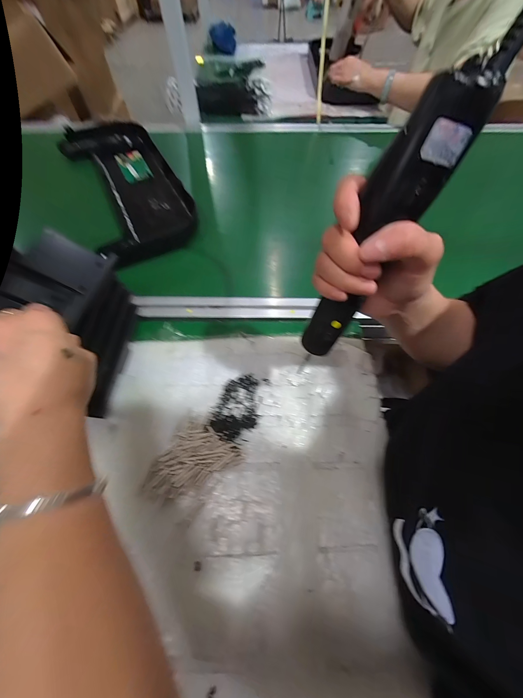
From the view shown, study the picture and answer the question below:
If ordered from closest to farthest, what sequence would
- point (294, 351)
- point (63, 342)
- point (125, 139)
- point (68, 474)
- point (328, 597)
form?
point (68, 474) → point (63, 342) → point (328, 597) → point (294, 351) → point (125, 139)

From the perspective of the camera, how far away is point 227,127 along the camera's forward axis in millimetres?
732

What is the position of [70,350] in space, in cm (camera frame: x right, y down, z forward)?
(-15.0, 0.1, 20.2)

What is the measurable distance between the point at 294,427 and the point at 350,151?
28.85 inches

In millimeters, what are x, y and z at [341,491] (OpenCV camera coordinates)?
(89, 159, 288)

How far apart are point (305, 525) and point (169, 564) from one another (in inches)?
5.56

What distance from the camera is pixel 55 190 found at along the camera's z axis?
646 millimetres

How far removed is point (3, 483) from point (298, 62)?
132.3 cm

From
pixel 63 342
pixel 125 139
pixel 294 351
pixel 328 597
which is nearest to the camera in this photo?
pixel 63 342

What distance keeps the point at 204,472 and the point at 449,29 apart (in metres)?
1.296

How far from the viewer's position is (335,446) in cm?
31.0

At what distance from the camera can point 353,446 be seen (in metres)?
0.310

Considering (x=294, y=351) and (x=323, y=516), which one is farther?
(x=294, y=351)

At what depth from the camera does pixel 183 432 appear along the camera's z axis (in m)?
0.315

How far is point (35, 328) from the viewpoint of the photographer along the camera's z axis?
0.189 meters

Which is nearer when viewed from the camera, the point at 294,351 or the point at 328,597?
the point at 328,597

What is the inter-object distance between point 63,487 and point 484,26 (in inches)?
44.72

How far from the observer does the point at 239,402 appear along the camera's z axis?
336 millimetres

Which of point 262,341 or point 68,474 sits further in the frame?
point 262,341

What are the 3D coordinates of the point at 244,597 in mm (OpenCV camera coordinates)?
(-16, 236, 245)

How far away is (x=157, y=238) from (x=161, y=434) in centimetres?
35.8

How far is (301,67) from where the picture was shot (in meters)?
0.865

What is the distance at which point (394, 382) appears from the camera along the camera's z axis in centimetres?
101.2
